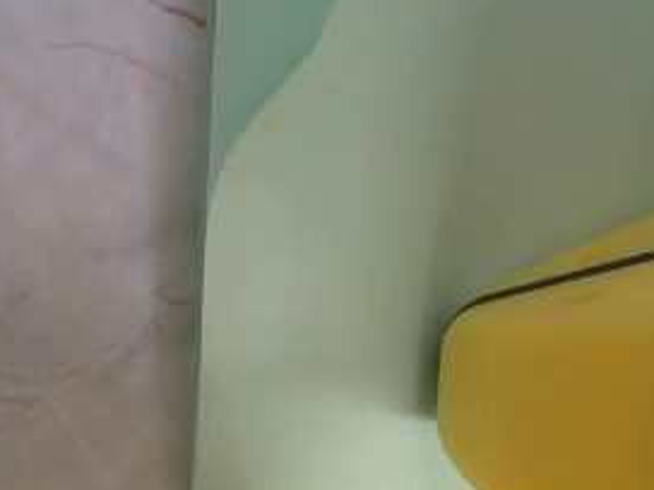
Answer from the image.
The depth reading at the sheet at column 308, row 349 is 8.5 cm.
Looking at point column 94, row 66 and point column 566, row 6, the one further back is point column 566, row 6.
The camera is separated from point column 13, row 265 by 7.0 cm.
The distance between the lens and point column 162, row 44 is 7.3 cm.
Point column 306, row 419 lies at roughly 8.6 cm from the camera.
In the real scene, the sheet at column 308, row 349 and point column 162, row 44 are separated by 3.0 cm, point to point.
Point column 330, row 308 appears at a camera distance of 8.6 cm.
